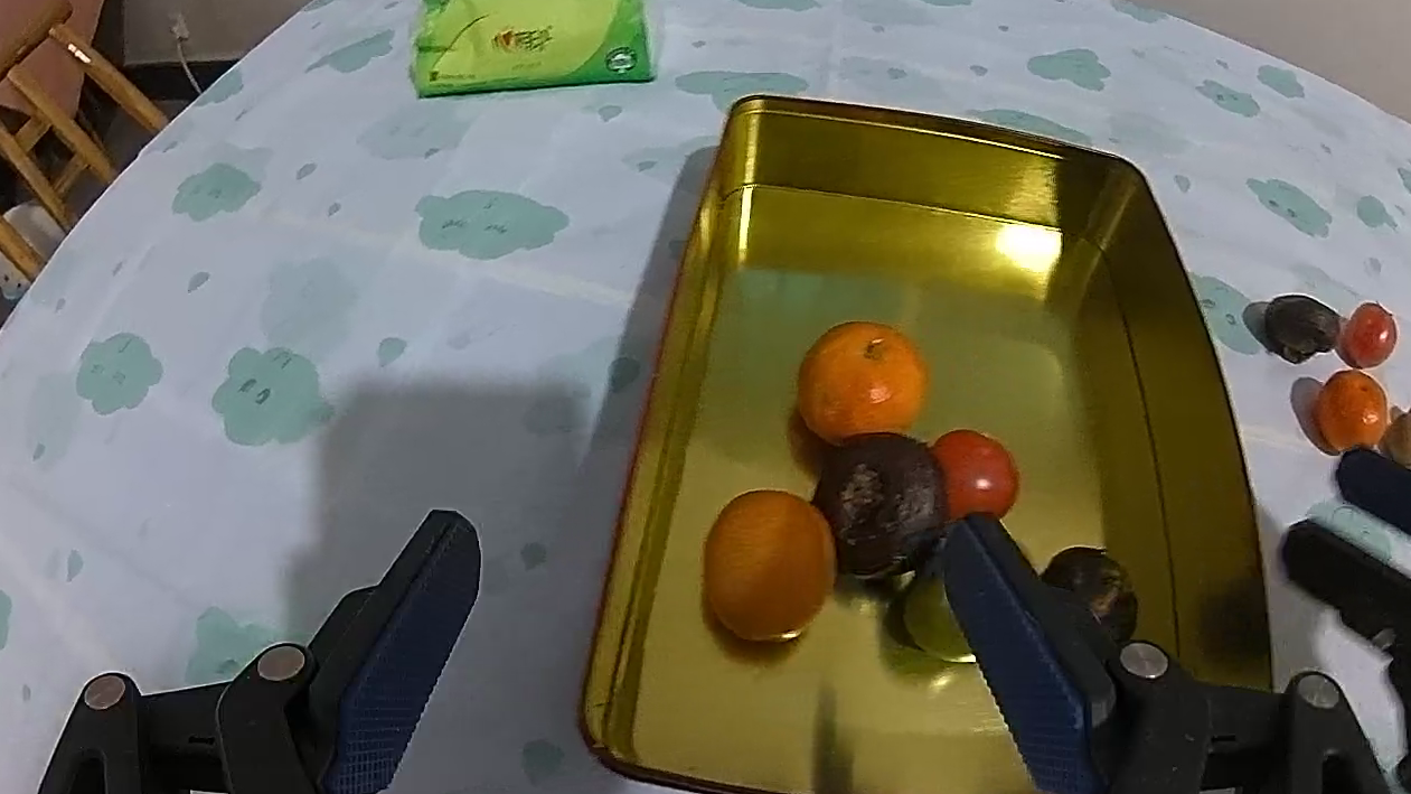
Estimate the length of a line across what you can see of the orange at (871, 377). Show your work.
Actual size: about 4.0 cm
Edges: (798, 390), (925, 368)
Size in the image = sqrt((925 - 798)^2 + (390 - 368)^2) = 129 px
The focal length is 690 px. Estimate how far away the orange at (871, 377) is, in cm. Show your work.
Distance from the camera = focal length * actual size / size in the image = 690 * 4.0 / 129 = 21.4 cm
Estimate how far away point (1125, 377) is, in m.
0.24
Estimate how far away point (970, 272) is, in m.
0.27
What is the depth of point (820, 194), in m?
0.29
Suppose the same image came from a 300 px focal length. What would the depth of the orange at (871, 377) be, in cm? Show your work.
Distance from the camera = focal length * actual size / size in the image = 300 * 4.0 / 129 = 9.3 cm
